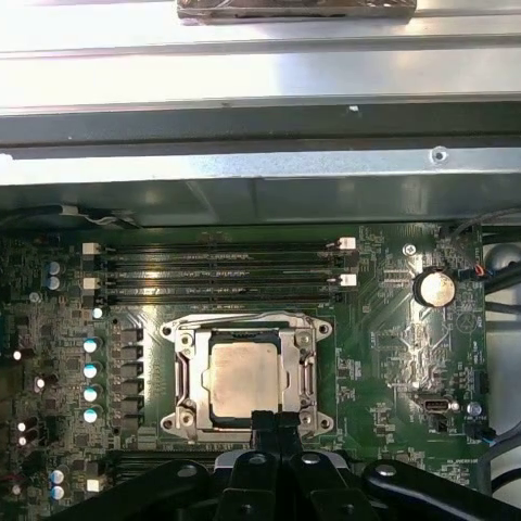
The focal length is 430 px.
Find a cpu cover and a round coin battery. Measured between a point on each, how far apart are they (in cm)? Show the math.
Cpu cover: at (187, 373), depth ≈ 25.5 cm
Round coin battery: at (434, 288), depth ≈ 25.0 cm
Offset in the image plane ≈ 15.3 cm
Depth offset = 25.5 − 25.0 = 0.5 cm
Straight-line distance = √(offset in the image plane² + depth offset²) = √(15.3² + 0.5²) = 15.3 cm
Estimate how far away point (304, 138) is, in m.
0.112
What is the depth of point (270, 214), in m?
0.226
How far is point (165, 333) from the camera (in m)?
0.260
